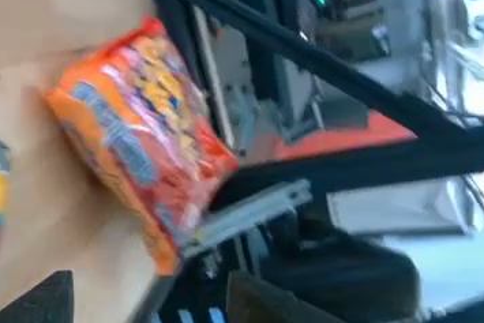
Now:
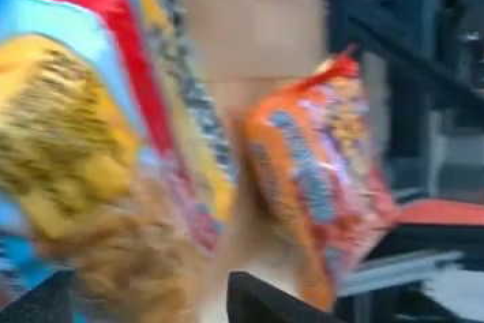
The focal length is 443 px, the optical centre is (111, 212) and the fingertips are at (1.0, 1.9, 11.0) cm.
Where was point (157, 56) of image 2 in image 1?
out of view
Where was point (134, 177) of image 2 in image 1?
out of view
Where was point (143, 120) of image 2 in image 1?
out of view
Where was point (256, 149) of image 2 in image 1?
[67, 124]
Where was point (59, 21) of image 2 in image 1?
out of view
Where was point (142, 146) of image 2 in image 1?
out of view
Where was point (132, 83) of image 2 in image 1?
out of view
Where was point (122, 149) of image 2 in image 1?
out of view
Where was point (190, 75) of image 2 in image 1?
out of view
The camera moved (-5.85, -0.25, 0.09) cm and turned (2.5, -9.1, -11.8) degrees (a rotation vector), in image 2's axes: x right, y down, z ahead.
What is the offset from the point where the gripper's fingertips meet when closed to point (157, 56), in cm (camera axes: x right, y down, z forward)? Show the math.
In image 1: out of view, so can't triangulate
Depth by eye ≈ 11.3 cm
Right of the camera = (x - centre x) × depth / focal length = (157 - 111) × 11.3 / 443 = 1.2 cm
Down from the camera = (y - centre y) × depth / focal length = (56 - 212) × 11.3 / 443 = -4.0 cm
Offset = (right, down, depth) - fingertips = (1.2, -4.0, 11.3) - (1.0, 1.9, 11.0) = (0.2, -5.9, 0.3) cm
Is that point where the fingertips would close? no
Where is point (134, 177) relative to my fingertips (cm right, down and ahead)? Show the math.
In image 1: out of view, so can't triangulate
Depth by eye ≈ 9.8 cm
Right of the camera = (x - centre x) × depth / focal length = (134 - 111) × 9.8 / 443 = 0.5 cm
Down from the camera = (y - centre y) × depth / focal length = (177 - 212) × 9.8 / 443 = -0.8 cm
Offset = (right, down, depth) - fingertips = (0.5, -0.8, 9.8) - (1.0, 1.9, 11.0) = (-0.5, -2.7, -1.2) cm
Is that point where the fingertips would close? no
